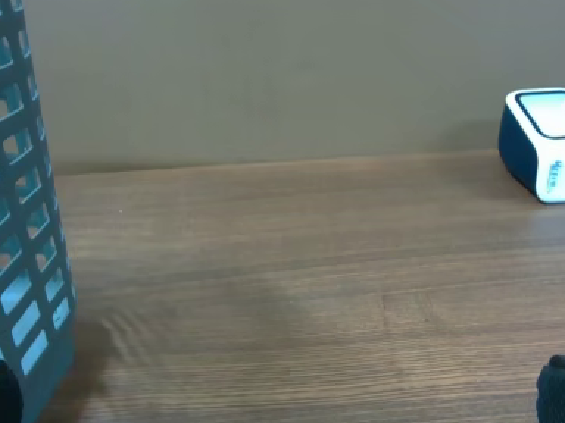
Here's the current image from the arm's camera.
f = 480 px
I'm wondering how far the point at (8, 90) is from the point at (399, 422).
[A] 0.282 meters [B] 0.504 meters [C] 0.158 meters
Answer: A
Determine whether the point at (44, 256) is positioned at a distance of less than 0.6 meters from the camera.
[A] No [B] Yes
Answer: B
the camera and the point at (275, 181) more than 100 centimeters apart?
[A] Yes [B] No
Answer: B
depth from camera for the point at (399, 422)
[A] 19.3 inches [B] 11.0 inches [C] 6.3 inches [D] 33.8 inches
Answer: B
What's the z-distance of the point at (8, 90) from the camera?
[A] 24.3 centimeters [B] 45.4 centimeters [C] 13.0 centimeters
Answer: A
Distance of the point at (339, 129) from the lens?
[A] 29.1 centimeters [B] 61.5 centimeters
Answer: B
